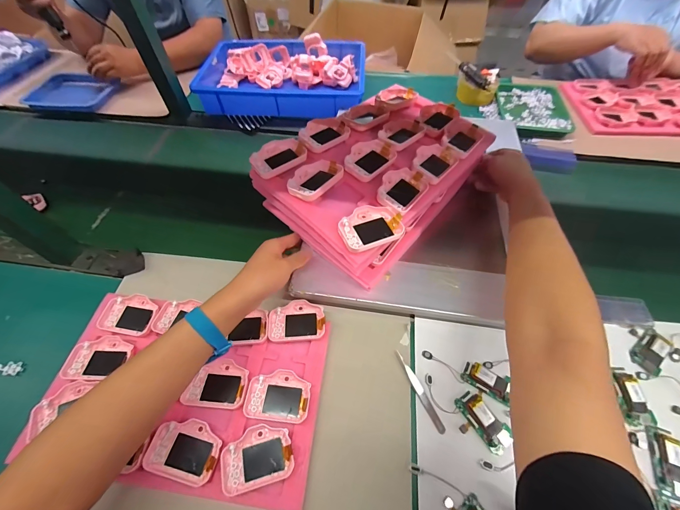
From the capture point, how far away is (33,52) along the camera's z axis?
0.95 metres

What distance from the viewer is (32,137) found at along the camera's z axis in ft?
2.52

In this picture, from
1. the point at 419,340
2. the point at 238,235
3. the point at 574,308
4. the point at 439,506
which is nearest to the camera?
the point at 574,308

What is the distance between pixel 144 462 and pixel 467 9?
2364 mm

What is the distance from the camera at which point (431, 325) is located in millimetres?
454

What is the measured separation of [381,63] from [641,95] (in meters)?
1.05

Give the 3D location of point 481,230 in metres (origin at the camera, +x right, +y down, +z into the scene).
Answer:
(0.301, -0.051, 0.618)

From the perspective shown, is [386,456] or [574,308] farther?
[386,456]

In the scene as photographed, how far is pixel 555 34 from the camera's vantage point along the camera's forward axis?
82.6 centimetres

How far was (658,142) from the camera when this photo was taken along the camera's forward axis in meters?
0.69

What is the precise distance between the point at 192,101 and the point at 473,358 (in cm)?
93.9

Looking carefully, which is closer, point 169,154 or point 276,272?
point 276,272

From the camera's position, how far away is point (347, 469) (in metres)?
0.37

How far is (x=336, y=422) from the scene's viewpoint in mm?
393

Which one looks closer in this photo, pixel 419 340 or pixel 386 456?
pixel 386 456

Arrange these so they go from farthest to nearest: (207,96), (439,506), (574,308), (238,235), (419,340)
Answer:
(238,235) → (207,96) → (419,340) → (439,506) → (574,308)

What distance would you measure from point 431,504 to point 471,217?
50.3 centimetres

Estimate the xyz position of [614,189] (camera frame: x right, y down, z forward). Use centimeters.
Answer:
(60.2, -14.3, 63.5)

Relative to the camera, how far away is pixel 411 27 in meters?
1.32

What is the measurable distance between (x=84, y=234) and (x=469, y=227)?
0.79m

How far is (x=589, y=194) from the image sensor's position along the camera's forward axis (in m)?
0.66

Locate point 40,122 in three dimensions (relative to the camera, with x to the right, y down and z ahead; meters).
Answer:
(-0.811, -0.359, 0.787)

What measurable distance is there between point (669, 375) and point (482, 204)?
377 millimetres
